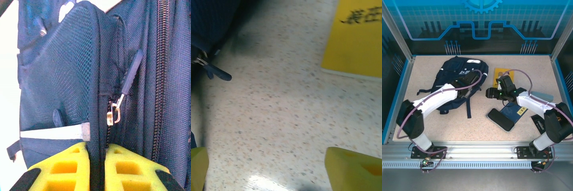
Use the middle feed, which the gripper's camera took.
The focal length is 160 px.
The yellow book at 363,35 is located 14.3 cm from the end effector's fingertips.
